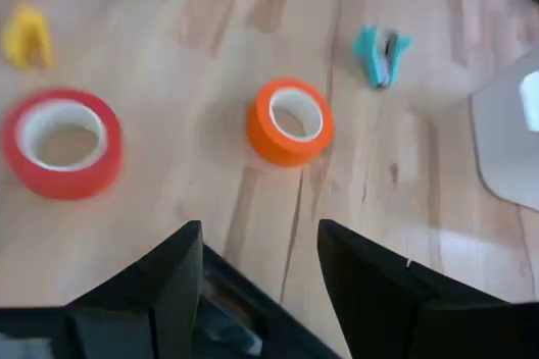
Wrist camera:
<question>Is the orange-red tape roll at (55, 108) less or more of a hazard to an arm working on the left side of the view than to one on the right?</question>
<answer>more</answer>
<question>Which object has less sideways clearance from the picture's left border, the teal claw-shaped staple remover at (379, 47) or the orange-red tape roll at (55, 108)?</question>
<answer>the orange-red tape roll</answer>
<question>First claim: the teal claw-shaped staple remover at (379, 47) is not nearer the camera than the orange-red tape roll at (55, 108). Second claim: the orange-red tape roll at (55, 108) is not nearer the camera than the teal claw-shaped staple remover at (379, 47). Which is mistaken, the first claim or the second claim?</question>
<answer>the second claim</answer>
